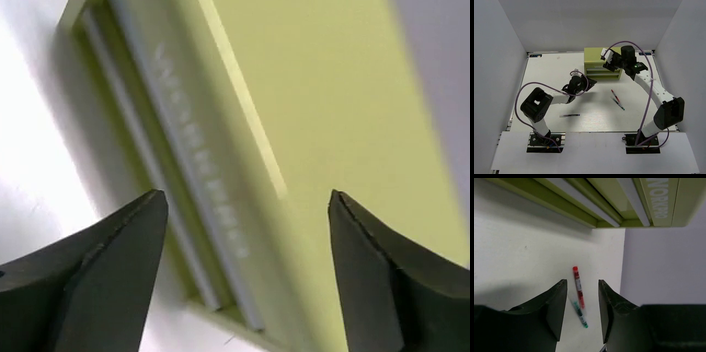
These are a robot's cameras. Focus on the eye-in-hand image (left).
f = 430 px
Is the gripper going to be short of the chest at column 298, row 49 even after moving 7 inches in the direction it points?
no
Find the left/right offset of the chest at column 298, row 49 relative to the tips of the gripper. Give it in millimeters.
right 23
